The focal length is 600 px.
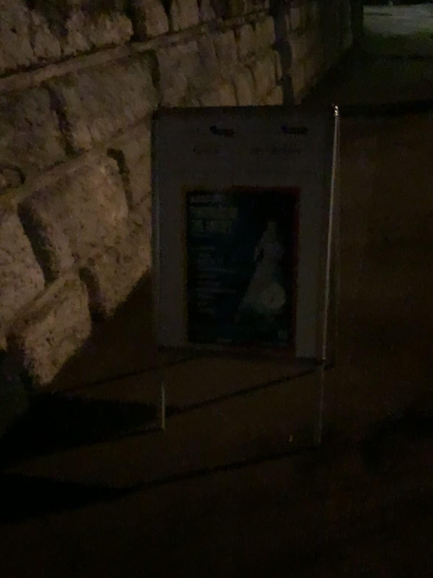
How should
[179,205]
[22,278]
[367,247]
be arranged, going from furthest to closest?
1. [367,247]
2. [22,278]
3. [179,205]

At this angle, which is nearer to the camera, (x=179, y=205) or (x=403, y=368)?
(x=179, y=205)

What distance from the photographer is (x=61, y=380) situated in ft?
8.93

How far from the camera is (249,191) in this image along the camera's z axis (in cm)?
208

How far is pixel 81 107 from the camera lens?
308 centimetres

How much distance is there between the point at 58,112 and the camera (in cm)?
287

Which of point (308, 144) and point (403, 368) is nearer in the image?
point (308, 144)

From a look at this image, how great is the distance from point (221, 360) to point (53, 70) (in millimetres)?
1551

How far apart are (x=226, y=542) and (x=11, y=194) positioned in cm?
157

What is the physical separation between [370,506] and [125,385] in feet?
3.86

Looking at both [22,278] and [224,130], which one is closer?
[224,130]

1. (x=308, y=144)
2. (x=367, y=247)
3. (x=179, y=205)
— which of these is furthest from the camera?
(x=367, y=247)

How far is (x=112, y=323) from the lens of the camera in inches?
127

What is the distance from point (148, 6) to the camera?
3.89m

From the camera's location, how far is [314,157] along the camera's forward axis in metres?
2.00

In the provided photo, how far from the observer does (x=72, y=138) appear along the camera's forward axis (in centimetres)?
299

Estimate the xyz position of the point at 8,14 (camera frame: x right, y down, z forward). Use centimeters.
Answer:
(-84, -111, 245)

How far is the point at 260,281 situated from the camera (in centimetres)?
213

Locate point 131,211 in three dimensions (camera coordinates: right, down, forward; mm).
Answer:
(-519, -475, 3696)

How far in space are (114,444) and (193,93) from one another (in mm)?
3374

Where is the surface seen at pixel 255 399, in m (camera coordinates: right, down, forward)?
(0.16, 0.46, 2.48)

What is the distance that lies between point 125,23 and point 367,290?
2.10m

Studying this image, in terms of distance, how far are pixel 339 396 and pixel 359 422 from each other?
0.60ft
